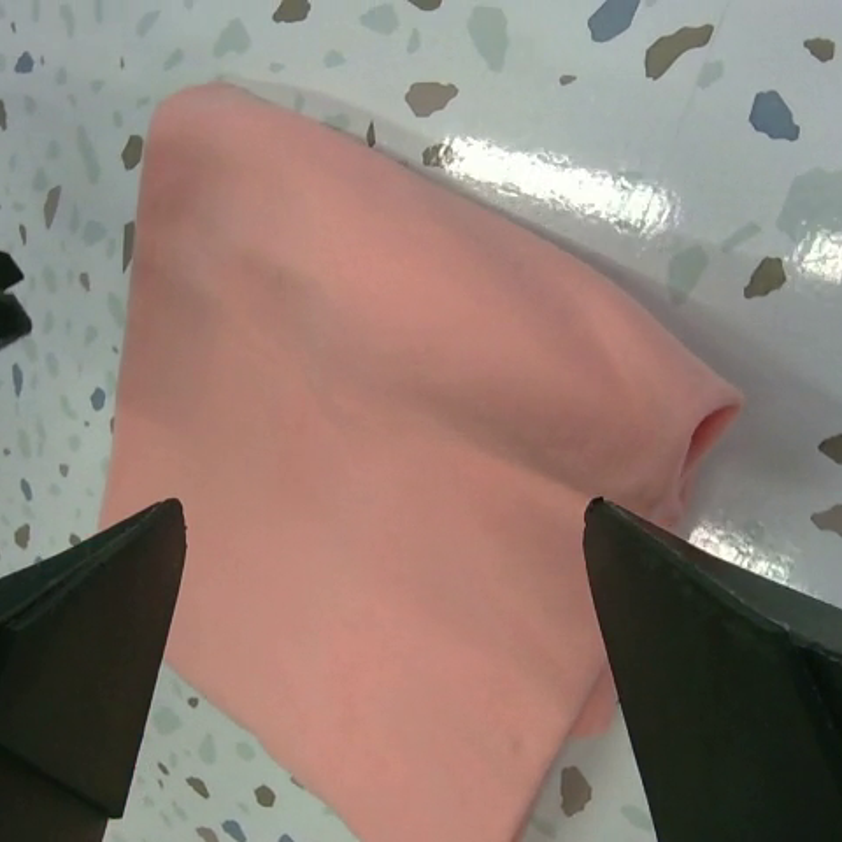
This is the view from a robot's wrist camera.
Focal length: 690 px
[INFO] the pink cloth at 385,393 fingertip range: 95 millimetres
